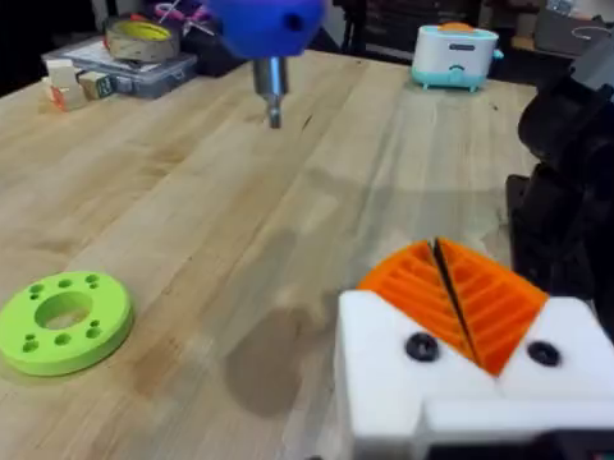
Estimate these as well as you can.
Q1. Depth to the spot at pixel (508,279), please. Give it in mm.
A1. 139 millimeters

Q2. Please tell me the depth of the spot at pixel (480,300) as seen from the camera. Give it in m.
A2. 0.134 meters

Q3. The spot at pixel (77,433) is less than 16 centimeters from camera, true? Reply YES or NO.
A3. NO

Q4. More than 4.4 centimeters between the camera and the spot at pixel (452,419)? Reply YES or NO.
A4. YES

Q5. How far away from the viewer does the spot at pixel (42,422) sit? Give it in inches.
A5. 11.5 inches

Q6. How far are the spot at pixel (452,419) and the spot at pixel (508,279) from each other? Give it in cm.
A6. 6.6 centimeters

